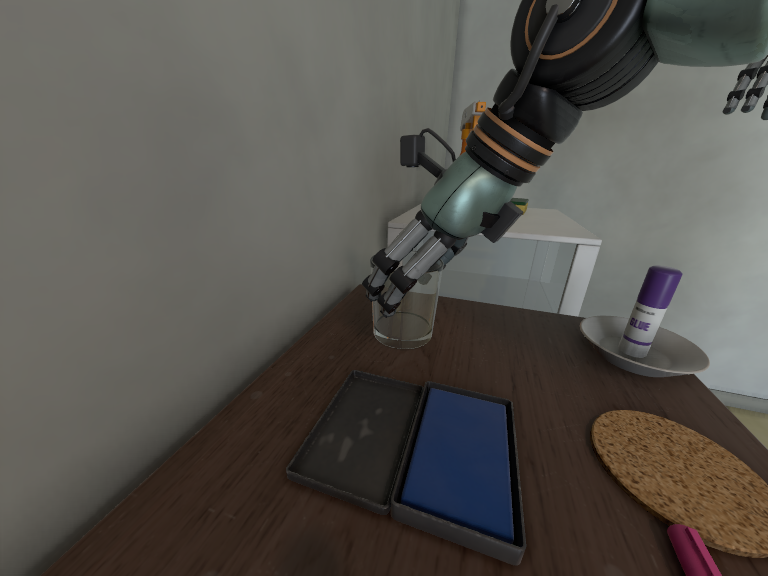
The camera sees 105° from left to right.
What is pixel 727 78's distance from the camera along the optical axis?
3.244 feet

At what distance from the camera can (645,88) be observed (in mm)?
1060

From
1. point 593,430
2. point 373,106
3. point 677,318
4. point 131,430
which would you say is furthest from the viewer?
point 677,318

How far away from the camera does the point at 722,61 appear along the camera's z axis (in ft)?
0.47

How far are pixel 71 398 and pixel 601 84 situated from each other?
0.35 metres

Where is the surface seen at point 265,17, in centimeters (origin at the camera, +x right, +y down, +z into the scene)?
(-10.1, -23.0, 25.1)

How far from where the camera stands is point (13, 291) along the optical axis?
135 millimetres

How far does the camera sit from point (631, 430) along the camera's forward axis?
0.754 ft

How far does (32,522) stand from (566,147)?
5.099 ft

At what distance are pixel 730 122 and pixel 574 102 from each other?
1.43 meters

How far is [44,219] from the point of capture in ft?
0.46

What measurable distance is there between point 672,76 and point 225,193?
1.53 metres

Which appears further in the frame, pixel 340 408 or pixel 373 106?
pixel 373 106

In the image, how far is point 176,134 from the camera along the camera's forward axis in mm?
194

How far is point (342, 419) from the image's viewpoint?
23.8 centimetres

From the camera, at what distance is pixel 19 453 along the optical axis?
145 mm

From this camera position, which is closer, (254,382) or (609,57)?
(609,57)

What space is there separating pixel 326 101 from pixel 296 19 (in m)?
0.08

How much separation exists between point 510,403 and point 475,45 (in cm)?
142.8

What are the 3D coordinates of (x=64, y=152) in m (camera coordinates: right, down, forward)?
(-0.157, -0.067, 0.145)

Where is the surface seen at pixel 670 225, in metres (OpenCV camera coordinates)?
(1.149, -0.251, 1.180)

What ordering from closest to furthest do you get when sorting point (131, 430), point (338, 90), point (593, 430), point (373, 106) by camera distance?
point (131, 430), point (593, 430), point (338, 90), point (373, 106)

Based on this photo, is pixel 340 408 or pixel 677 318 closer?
pixel 340 408
